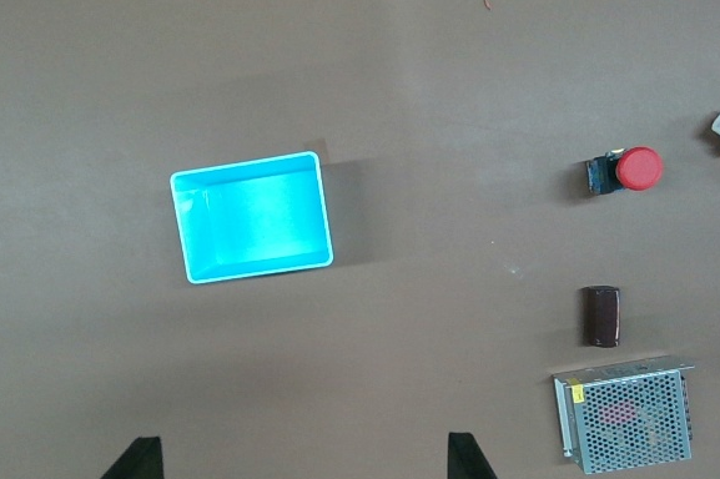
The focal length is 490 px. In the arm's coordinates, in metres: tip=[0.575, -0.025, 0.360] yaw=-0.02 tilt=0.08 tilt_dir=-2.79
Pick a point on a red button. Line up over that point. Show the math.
Red button: at (640, 165)
Going straight down, the gripper lands at: (354, 280)
Gap right in the image ≈ 0.264 m
Gap up in the image ≈ 0.112 m
Image right, in the arm's axes = (cos(yaw), sin(yaw)) = (cos(-0.02), sin(-0.02)) = (1.000, -0.020)
Image up, in the arm's axes = (-sin(yaw), cos(yaw)) = (0.020, 1.000)
Move = gap right · image right + gap up · image up = 0.264 · (1.000, -0.020) + 0.112 · (0.020, 1.000) = (0.266, 0.107) m
Goal = tip + move = (0.575, -0.025) + (0.266, 0.107) = (0.841, 0.082) m
Distance to move = √(0.266² + 0.107²) = 0.287 m
Lined up to begin with (within 0.02 m)? 0.287 ≥ 0.02, so no
